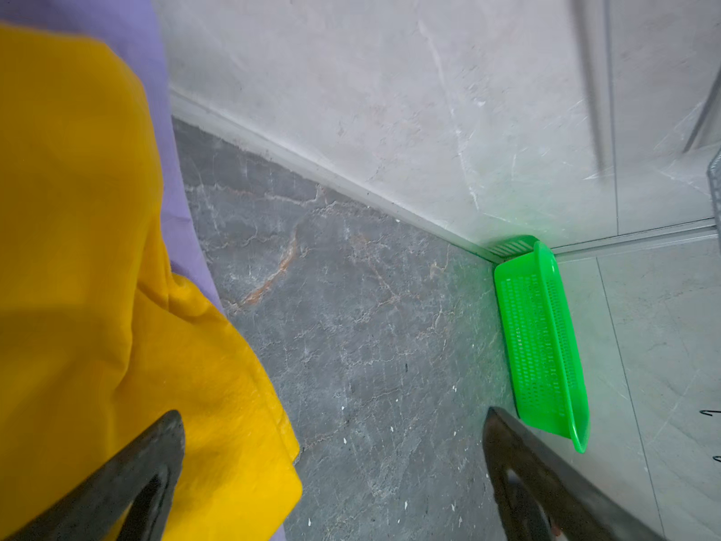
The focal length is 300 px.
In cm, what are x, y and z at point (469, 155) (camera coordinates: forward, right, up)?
(32.8, 11.4, 11.5)

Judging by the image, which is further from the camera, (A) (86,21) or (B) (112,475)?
(A) (86,21)

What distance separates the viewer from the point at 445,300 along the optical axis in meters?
0.47

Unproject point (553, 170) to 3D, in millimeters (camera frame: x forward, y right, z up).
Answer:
(384, 231, 114)

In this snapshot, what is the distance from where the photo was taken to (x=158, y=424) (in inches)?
3.24

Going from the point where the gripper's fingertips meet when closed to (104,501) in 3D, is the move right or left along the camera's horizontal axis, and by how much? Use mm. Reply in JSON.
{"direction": "left", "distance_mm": 46}

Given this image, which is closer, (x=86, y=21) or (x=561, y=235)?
(x=86, y=21)

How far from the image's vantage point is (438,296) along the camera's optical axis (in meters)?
0.45

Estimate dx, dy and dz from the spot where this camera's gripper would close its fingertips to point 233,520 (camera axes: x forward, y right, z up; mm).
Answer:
(18, -40, -42)

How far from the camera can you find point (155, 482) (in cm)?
8.3

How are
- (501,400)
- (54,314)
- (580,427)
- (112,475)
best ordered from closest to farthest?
(112,475) < (54,314) < (501,400) < (580,427)

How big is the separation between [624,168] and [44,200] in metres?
0.54

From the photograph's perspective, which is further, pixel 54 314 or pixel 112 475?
pixel 54 314

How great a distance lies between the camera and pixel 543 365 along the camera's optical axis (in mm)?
614

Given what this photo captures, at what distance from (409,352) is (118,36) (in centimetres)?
34.6

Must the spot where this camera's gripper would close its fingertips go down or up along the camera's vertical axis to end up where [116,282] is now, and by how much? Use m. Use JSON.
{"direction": "up", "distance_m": 0.043}

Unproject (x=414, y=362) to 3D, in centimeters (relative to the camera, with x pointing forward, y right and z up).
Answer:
(36.9, 6.2, -10.0)

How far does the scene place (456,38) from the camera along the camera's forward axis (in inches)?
7.65

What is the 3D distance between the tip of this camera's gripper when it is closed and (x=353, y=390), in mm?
189

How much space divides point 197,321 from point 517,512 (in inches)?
5.23

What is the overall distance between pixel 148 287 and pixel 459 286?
1.560 feet

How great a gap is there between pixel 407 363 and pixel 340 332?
0.12 meters

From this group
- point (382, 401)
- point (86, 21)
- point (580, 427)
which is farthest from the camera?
point (580, 427)

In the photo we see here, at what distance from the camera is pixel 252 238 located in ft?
0.71

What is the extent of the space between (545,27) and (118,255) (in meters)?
0.26

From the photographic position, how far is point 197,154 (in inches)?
7.55

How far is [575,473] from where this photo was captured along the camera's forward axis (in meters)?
0.07
